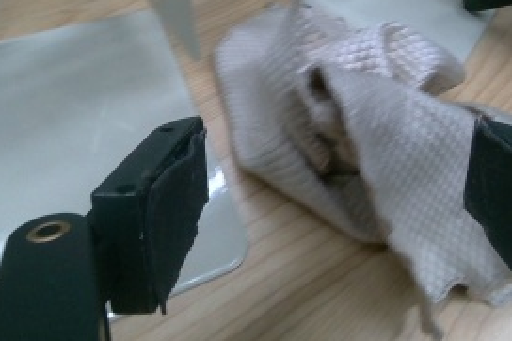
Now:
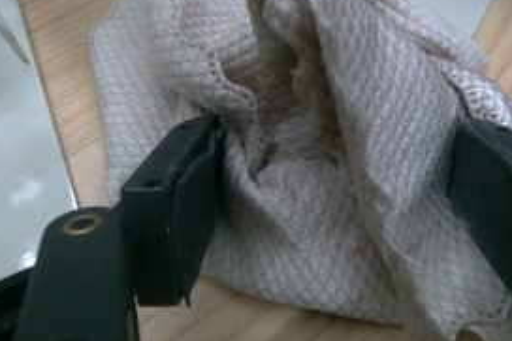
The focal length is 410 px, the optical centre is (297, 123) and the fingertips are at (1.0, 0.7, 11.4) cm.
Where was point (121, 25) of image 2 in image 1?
[234, 45]
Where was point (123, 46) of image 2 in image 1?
[236, 57]
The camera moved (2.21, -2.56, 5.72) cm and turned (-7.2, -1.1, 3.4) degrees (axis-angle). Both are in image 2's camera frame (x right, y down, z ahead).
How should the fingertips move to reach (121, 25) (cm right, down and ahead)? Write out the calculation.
Same point in image 1: (234, 45)
Lens distortion: small
Corrected for the turn = (234, 45) rotated by (7.2, 1.1, -3.4) degrees = (234, -6)
Shift in x = 234 - 121 = 113 px
Pixels from centre = 234 - 297 = -63 px
Depth = (focal length * move right - pixels from centre * move ahead) / shift = (410 * 2.21 - (-63) * 5.72) / 113 = (906.1 - (-360.36)) / 113 = 1266.46 / 113 = 11.2 cm
Right of the camera = (x - centre x) * depth / focal length = (121 - 297) * 11.2 / 410 = -4.8 cm
Down from the camera = (y - centre y) * depth / focal length = (25 - 123) * 11.2 / 410 = -2.7 cm
Offset = (right, down, depth) - fingertips = (-4.8, -2.7, 11.2) - (1.0, 0.7, 11.4) = (-5.8, -3.4, -0.2) cm
Between the fingers? no
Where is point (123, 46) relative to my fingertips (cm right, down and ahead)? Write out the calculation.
Same point in image 1: (236, 57)
Lens distortion: small
Corrected for the turn = (236, 57) rotated by (7.2, 1.1, -3.4) degrees = (237, 7)
Shift in x = 237 - 123 = 114 px
Pixels from centre = 237 - 297 = -60 px
Depth = (focal length * move right - pixels from centre * move ahead) / shift = (410 * 2.21 - (-60) * 5.72) / 114 = (906.1 - (-343.2)) / 114 = 1249.3 / 114 = 11.0 cm
Right of the camera = (x - centre x) * depth / focal length = (123 - 297) * 11.0 / 410 = -4.7 cm
Down from the camera = (y - centre y) * depth / focal length = (46 - 123) * 11.0 / 410 = -2.1 cm
Offset = (right, down, depth) - fingertips = (-4.7, -2.1, 11.0) - (1.0, 0.7, 11.4) = (-5.7, -2.8, -0.4) cm
Between the fingers? no
